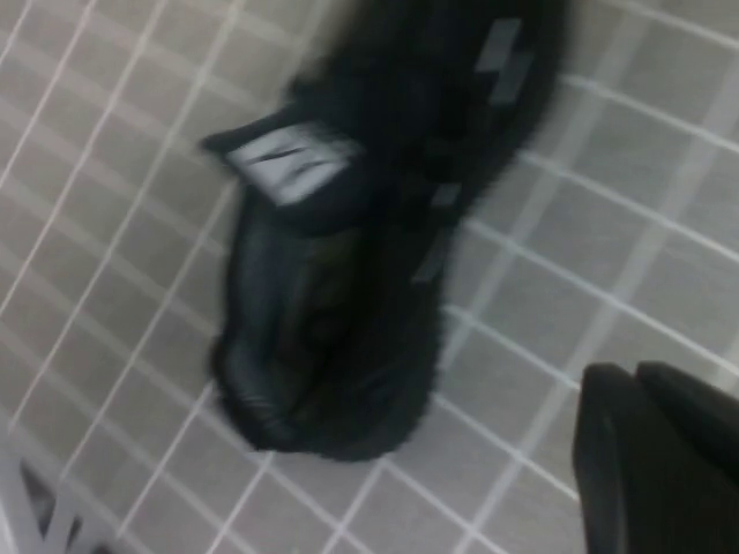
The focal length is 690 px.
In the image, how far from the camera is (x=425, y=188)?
10.67 inches

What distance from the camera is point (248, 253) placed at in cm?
27.8

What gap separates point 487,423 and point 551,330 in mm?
49

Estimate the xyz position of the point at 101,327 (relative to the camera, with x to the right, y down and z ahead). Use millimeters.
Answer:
(-144, 23, 388)

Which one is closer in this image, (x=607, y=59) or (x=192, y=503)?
(x=607, y=59)

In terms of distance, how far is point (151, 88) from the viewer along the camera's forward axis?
15.61 inches

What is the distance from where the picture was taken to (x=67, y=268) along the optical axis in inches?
15.81

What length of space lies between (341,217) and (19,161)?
267mm

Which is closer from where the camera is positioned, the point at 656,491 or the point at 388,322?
the point at 656,491

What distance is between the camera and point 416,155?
0.268 m

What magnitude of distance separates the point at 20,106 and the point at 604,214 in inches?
13.79

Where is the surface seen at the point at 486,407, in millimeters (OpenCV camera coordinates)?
(56, 54, 306)

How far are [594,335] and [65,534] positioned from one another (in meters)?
0.294

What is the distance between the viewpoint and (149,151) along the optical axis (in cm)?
39.1

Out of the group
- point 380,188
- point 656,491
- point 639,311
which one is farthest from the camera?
point 639,311

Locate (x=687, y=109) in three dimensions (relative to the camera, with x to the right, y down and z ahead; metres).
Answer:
(0.137, -0.074, 0.292)

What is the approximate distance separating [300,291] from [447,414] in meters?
0.087

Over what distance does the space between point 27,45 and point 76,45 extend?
1.60 inches

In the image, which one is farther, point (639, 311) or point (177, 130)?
point (177, 130)

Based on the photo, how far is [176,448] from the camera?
1.181 ft

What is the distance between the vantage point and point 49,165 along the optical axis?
0.417 meters

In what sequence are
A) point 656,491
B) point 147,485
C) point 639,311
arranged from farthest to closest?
point 147,485 → point 639,311 → point 656,491

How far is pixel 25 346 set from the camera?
0.405 m
